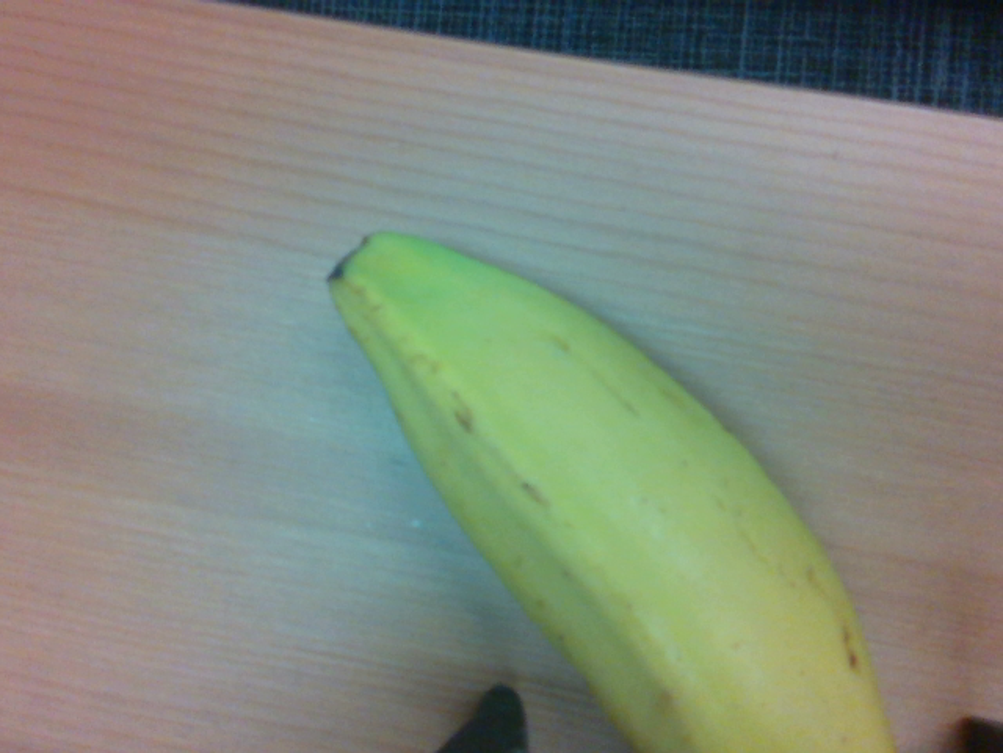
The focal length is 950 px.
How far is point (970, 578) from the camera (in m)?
0.14
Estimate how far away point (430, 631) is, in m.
0.15
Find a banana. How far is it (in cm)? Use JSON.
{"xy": [611, 518], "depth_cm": 11.1}
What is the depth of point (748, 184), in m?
0.15
